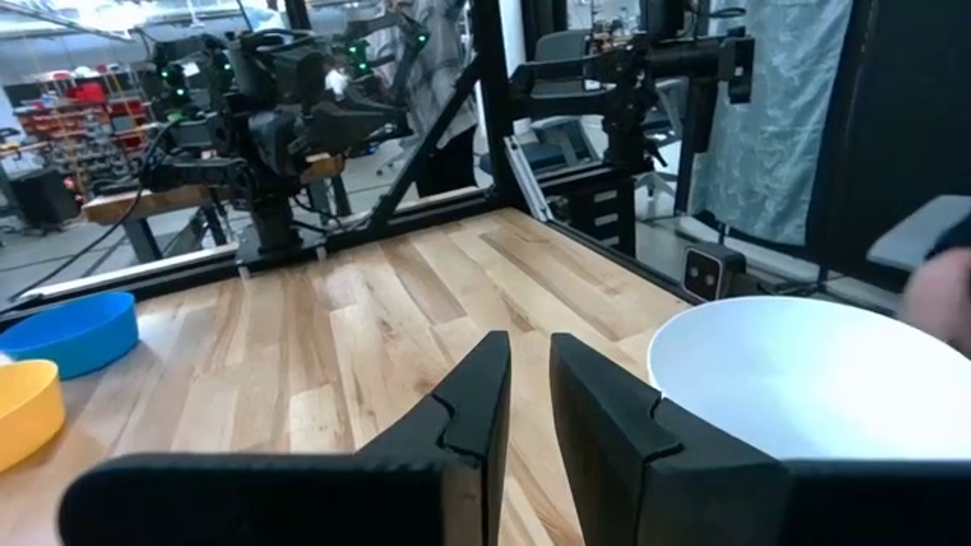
Measured at the fingertips, my distance to the white bowl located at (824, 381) is 28.3cm.
